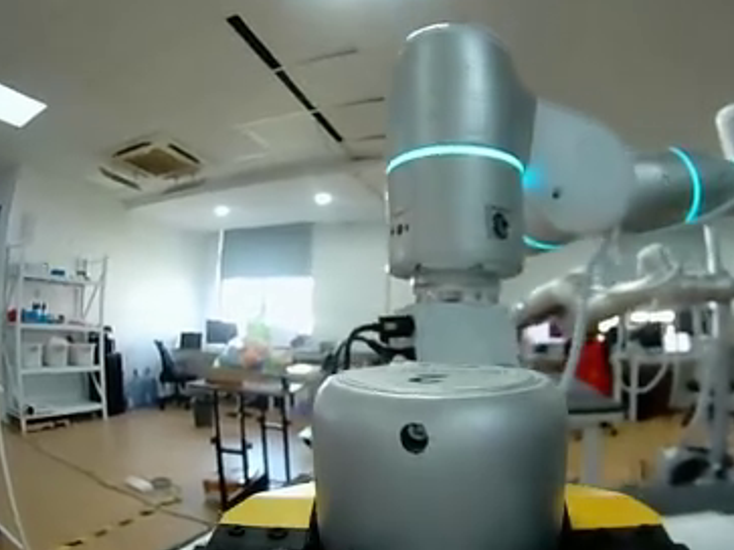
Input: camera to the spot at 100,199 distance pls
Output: 4.45 m.
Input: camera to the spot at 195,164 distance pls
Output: 4.02 m.
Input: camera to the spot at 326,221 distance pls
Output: 5.42 m.
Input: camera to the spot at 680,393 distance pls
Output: 3.59 m.
